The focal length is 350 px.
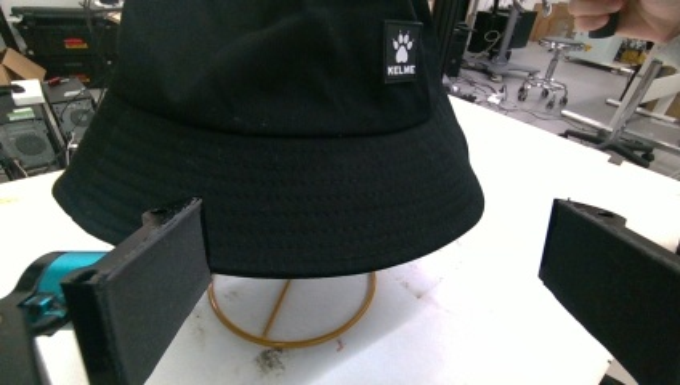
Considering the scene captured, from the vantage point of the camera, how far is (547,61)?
3.722 m

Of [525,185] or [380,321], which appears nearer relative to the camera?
[380,321]

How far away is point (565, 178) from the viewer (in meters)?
0.542

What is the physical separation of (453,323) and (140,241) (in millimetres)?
293

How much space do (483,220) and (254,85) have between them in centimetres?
35.6

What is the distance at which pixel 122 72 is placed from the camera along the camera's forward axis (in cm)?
17.7

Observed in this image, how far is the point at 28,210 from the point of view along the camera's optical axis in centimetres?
38.6

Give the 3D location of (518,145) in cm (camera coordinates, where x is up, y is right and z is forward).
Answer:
(8.5, 33.1, 63.4)

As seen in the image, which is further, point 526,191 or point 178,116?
point 526,191

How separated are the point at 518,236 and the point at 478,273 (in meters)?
0.094

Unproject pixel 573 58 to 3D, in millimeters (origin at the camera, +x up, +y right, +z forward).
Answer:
(1514, 2677, 3924)

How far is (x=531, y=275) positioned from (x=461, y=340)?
0.126m

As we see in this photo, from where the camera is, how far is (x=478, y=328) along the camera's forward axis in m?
0.300

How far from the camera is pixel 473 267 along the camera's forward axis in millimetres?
361

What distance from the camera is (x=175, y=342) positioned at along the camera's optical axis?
268mm

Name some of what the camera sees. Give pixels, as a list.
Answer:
- thin wire stand (291, 308)

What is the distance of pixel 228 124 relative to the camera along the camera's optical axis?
0.166 metres

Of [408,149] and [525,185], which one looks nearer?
[408,149]
